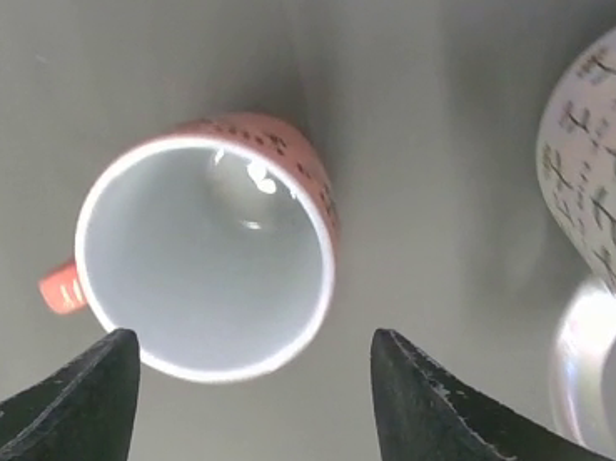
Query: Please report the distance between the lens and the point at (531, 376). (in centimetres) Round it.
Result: 27
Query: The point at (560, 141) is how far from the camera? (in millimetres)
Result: 200
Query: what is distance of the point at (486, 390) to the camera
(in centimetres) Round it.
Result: 27
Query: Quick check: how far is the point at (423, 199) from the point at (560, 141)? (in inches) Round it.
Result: 2
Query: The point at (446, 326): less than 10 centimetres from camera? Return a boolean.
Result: false
